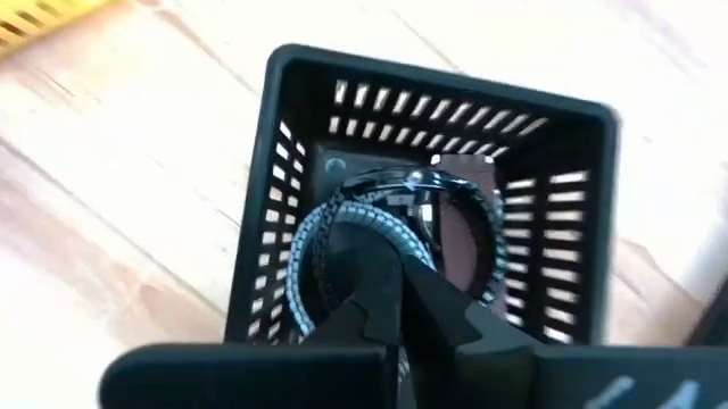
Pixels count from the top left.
the spot at pixel (404,71) camera range - 11.0 centimeters
the spot at pixel (275,293) camera range - 12.1 centimeters
the spot at pixel (472,72) camera range - 17.0 centimeters
the spot at pixel (447,355) camera range - 6.3 centimeters
the spot at pixel (114,300) camera range - 14.4 centimeters
the spot at pixel (465,33) camera range - 17.1 centimeters
distance the spot at pixel (447,355) to the spot at pixel (114,300) - 13.9 centimeters
